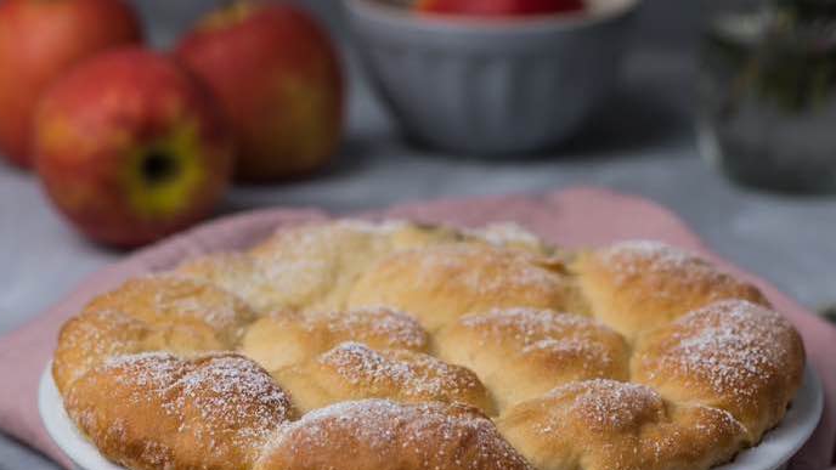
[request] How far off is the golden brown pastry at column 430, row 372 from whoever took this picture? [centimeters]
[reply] About 79.7cm.
